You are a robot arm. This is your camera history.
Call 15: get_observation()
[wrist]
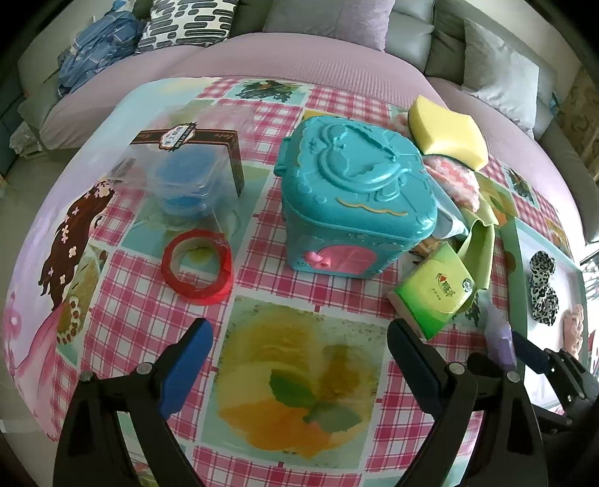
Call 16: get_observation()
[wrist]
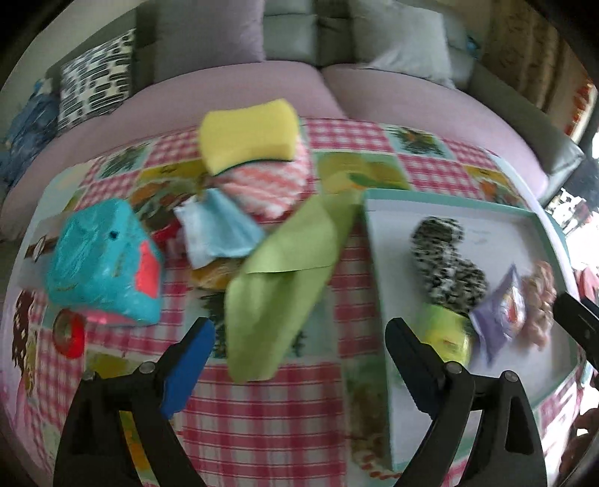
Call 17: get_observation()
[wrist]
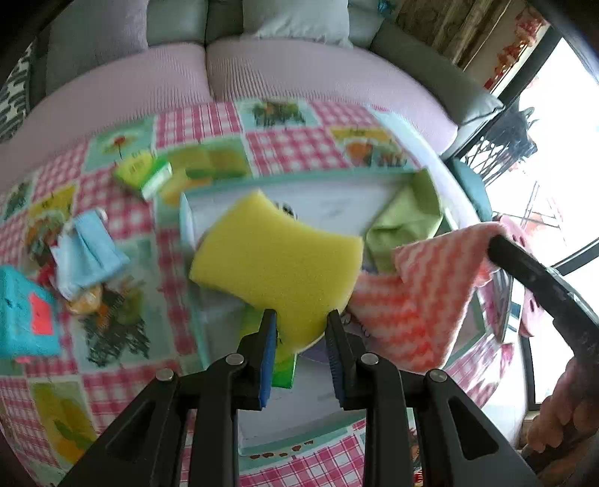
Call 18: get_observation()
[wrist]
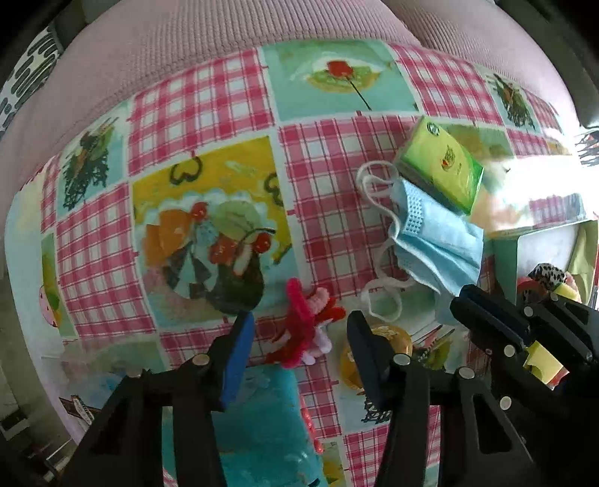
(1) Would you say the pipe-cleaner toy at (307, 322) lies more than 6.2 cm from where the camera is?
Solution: yes
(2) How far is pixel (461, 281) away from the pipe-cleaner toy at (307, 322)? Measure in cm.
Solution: 10.8 cm
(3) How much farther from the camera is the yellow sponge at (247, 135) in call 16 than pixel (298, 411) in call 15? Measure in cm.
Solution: 5.8 cm
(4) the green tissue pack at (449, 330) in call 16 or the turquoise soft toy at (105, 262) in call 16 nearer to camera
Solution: the turquoise soft toy
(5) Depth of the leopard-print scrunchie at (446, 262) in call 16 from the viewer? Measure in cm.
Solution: 15.6 cm
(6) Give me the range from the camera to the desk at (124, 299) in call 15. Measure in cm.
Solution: 14.7 cm
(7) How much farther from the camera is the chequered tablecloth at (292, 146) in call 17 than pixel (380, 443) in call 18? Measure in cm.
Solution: 13.5 cm
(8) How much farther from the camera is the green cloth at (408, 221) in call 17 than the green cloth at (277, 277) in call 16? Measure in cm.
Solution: 8.6 cm
